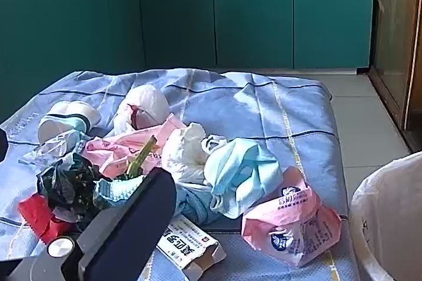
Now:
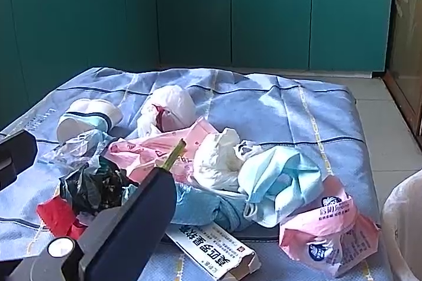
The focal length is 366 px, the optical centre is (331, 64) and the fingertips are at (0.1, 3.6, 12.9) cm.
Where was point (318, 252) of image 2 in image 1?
[280, 242]
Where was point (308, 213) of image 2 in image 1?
[268, 203]
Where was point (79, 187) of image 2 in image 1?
[53, 183]
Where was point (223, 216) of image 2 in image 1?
[190, 208]
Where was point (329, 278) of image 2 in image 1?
[293, 268]
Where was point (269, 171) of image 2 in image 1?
[230, 163]
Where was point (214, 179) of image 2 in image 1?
[181, 172]
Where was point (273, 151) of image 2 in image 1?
[234, 143]
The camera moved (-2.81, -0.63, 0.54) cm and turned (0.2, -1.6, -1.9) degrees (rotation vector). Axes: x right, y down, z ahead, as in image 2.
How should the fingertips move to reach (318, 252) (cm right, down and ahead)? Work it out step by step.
In image 1: (280, 242)
Lens distortion: too large to triangulate
Depth ≈ 26.1 cm
Right of the camera ≈ -1.1 cm
Down from the camera ≈ 14.8 cm
From the fingertips = (right, down, depth) - fingertips = (-1.1, 14.8, 26.1) - (0.1, 3.6, 12.9) = (-1.2, 11.2, 13.2) cm
Would the fingertips close on that exact spot? no
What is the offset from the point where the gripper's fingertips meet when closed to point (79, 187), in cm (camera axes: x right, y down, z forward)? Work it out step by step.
In image 1: (53, 183)
Lens distortion: too large to triangulate
Depth ≈ 23.3 cm
Right of the camera ≈ -20.6 cm
Down from the camera ≈ 10.1 cm
From the fingertips = (right, down, depth) - fingertips = (-20.6, 10.1, 23.3) - (0.1, 3.6, 12.9) = (-20.7, 6.5, 10.4) cm
Would the fingertips close on that exact spot? no
